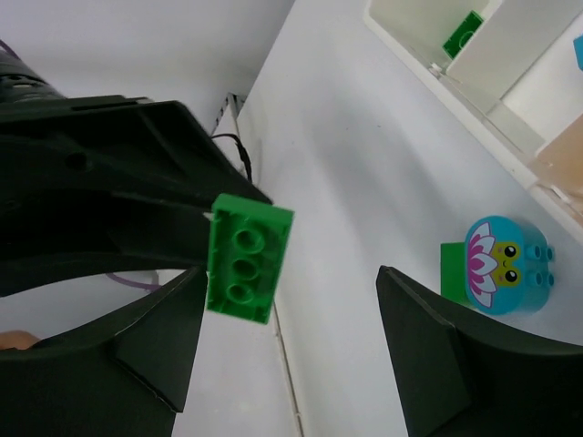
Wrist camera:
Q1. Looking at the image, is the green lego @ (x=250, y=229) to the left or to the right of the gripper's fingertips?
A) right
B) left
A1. B) left

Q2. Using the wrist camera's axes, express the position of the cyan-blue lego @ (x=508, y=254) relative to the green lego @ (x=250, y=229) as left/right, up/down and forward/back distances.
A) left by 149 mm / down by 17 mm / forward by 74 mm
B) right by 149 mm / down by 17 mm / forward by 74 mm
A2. B) right by 149 mm / down by 17 mm / forward by 74 mm

